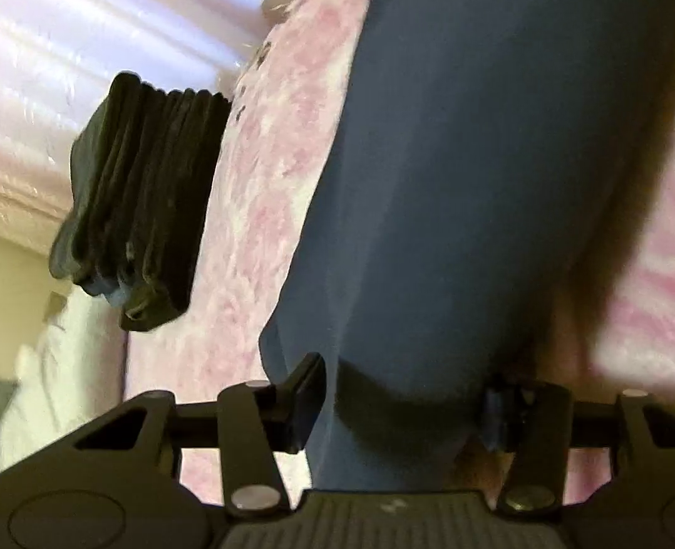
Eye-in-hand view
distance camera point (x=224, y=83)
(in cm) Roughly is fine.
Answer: approx. 132 cm
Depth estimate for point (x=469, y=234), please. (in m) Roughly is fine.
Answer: approx. 0.12 m
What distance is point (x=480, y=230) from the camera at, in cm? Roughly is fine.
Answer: approx. 11 cm
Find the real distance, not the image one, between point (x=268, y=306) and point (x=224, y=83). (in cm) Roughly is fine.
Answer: approx. 117 cm
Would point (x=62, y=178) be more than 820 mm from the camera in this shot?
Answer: yes
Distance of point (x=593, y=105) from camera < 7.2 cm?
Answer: no
